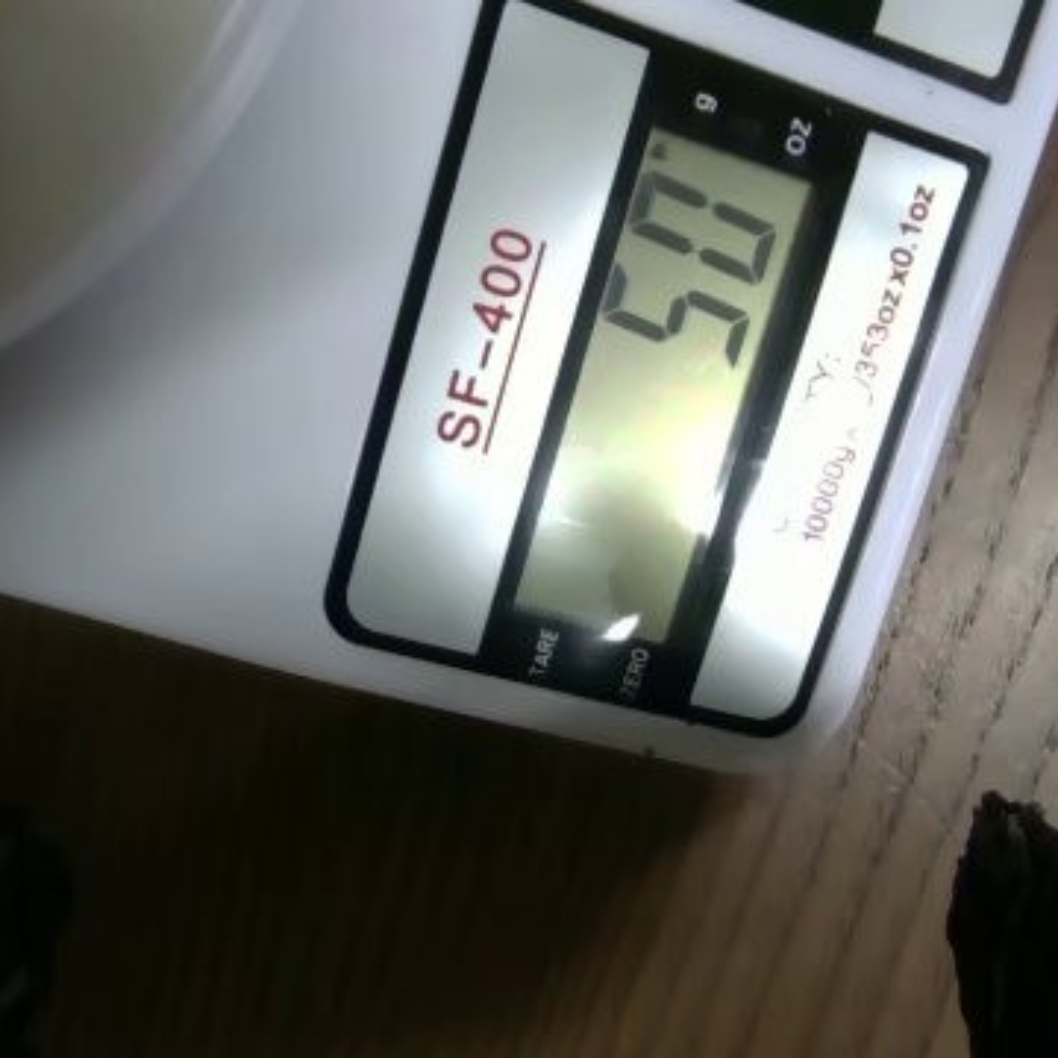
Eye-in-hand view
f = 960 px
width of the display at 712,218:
1.8 cm.
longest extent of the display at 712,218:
5.2 cm.
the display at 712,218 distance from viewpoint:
10.0 cm.
